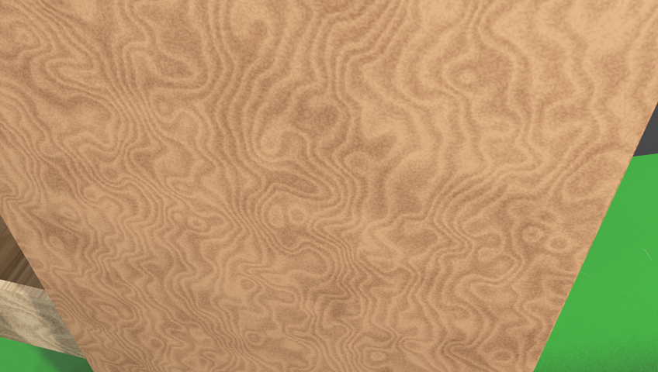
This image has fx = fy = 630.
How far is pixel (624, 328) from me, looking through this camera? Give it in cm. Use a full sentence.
From the lens, pixel (624, 328) is about 76.0cm away.

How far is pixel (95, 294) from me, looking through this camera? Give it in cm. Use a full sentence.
From the lens, pixel (95, 294) is about 41.2cm away.

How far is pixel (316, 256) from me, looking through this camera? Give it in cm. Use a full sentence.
From the lens, pixel (316, 256) is about 31.8cm away.

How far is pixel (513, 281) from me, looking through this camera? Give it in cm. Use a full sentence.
From the lens, pixel (513, 281) is about 29.2cm away.

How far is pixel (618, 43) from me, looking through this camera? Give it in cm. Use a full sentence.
From the lens, pixel (618, 43) is about 19.7cm away.

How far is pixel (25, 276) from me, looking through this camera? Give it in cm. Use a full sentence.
From the lens, pixel (25, 276) is about 63.3cm away.

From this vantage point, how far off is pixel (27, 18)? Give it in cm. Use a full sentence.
Looking through the camera, pixel (27, 18) is about 25.4cm away.

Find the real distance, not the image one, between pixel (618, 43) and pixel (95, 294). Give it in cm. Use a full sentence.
The actual distance between pixel (618, 43) and pixel (95, 294) is close to 34.5cm.

